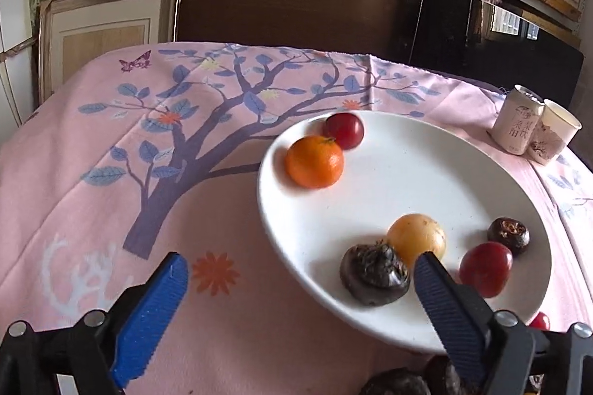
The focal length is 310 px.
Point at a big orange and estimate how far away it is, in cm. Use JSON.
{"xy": [313, 160], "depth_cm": 22.7}
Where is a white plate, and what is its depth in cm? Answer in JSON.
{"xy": [409, 164], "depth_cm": 30.2}
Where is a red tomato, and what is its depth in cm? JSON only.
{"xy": [484, 269], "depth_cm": 16.5}
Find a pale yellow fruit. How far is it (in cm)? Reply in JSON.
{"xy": [415, 233], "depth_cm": 18.7}
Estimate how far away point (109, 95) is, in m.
0.34
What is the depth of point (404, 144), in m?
0.32
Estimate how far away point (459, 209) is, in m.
0.26
